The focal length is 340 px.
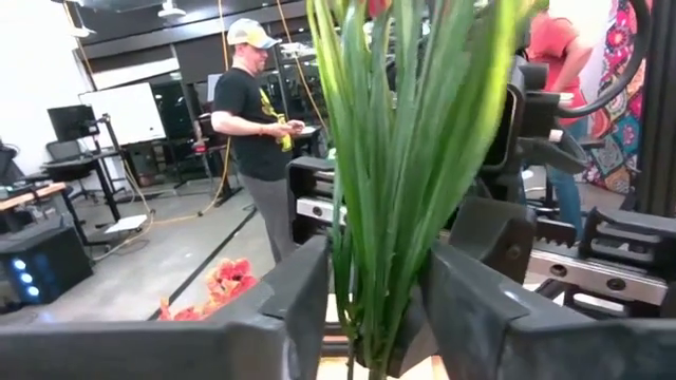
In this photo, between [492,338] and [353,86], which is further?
[353,86]

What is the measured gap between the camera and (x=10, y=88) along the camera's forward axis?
345.8 cm

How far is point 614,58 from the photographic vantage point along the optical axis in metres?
2.76

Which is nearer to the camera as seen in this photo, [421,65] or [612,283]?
[421,65]

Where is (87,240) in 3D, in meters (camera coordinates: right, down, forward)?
(-2.527, 0.465, 3.364)

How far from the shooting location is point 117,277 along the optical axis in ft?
9.54

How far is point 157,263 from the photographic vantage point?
119.68 inches

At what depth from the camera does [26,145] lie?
138.12 inches

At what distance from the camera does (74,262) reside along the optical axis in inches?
112.10

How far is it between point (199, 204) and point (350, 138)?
471.6 centimetres

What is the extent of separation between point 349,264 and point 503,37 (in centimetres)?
7.5

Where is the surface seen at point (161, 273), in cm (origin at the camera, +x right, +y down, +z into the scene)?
(-150.7, 67.3, 284.0)

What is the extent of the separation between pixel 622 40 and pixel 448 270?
3.56 meters

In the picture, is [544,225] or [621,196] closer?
[544,225]

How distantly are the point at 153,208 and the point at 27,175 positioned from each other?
1.42 meters

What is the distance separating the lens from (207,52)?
4.39 m

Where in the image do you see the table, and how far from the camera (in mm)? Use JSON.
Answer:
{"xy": [41, 193], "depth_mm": 2801}

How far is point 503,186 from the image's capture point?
0.535ft
